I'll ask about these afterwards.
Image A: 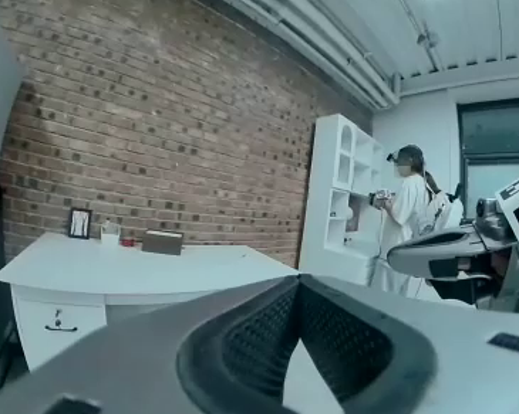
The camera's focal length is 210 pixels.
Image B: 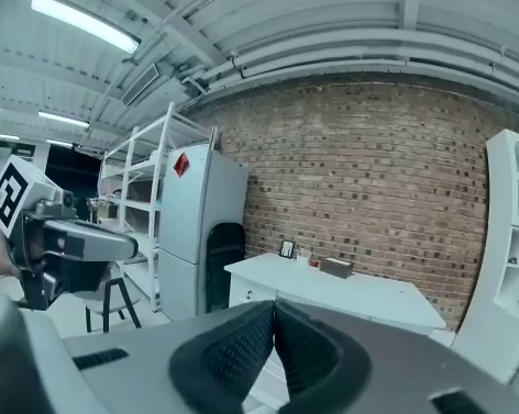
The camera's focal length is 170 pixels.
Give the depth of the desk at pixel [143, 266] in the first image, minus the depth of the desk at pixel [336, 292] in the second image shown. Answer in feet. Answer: 0.4 ft
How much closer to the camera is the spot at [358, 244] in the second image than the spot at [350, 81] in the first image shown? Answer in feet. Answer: 2.6 ft
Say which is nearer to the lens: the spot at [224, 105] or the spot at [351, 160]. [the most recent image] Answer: The spot at [351, 160]
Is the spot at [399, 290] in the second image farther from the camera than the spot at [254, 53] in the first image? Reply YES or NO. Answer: NO
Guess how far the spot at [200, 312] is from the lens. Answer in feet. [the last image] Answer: Roughly 3.6 ft
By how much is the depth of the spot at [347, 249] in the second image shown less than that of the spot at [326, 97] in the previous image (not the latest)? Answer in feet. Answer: 2.6 ft
